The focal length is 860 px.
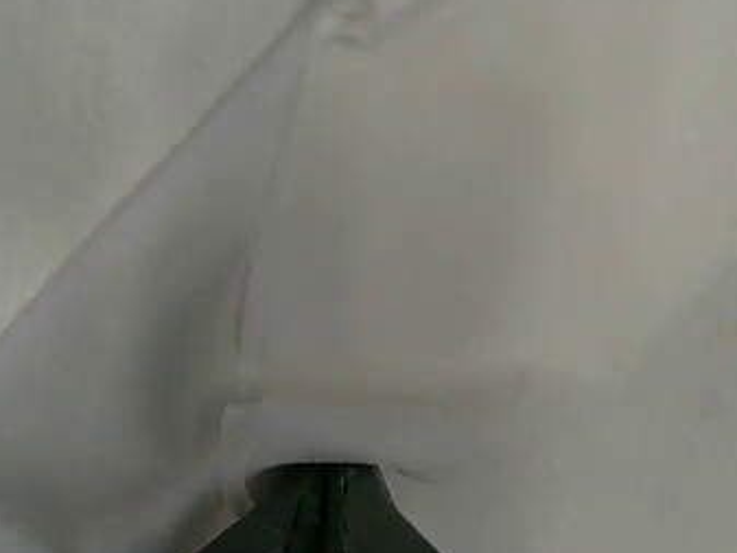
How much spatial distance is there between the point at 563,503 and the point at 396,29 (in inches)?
3.57

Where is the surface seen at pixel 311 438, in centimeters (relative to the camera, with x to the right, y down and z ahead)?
(-1.0, 2.7, 14.2)

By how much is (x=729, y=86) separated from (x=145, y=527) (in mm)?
124

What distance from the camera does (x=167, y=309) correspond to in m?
0.135

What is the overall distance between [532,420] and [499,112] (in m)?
0.055

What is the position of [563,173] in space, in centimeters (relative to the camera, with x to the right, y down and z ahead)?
(3.2, -1.7, 14.1)

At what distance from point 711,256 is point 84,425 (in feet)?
0.364

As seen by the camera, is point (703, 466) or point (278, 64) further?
point (703, 466)

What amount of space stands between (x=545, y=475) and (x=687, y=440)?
0.029 metres

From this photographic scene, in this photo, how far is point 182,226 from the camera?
132 millimetres

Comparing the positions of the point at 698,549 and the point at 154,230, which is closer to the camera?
the point at 154,230

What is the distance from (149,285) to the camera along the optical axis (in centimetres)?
13.4

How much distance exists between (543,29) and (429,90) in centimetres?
2.0

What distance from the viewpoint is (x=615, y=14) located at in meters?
0.135

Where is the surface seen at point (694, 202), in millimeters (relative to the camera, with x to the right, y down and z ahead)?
(56, -13, 146)

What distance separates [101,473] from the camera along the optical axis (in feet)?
0.462

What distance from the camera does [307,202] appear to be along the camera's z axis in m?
0.135

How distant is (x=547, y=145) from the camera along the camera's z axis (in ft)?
0.457

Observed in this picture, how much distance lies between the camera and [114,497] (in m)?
0.143

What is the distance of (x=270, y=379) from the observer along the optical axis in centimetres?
14.1
